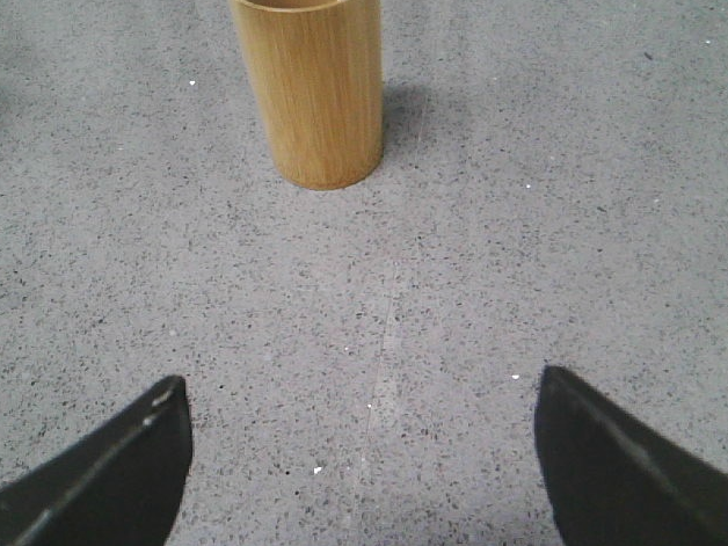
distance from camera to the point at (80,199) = 39.1 cm
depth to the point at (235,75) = 46.6 cm
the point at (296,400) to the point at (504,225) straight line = 16.9 cm
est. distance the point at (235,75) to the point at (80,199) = 16.1 cm
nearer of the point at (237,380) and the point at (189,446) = the point at (189,446)
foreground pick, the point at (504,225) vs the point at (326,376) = the point at (326,376)
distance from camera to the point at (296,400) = 30.1 cm
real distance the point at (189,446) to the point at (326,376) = 19.9 cm
